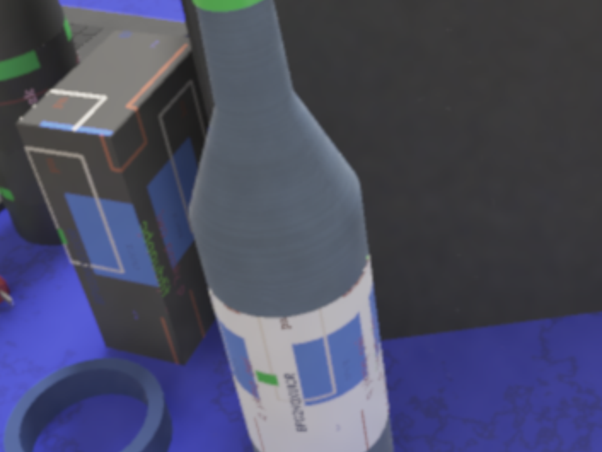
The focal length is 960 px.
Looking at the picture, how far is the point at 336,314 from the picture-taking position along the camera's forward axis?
42.3 centimetres

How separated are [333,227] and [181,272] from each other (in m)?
0.209

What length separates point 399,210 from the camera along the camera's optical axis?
0.536m

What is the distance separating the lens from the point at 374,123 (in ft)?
1.639

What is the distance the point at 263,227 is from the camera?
389mm

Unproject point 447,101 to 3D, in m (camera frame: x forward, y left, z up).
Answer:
(0.493, -0.075, 0.064)

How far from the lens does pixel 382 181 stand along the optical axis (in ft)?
1.717

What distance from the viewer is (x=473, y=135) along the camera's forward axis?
50.7cm

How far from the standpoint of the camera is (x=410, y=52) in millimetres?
474

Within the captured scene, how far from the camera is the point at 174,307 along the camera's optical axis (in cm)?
58.5

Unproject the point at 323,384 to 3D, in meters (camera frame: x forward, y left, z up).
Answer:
(0.444, -0.010, -0.074)

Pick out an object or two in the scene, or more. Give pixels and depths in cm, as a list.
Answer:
- box (128, 190): 52.1 cm
- bottle (283, 251): 39.2 cm
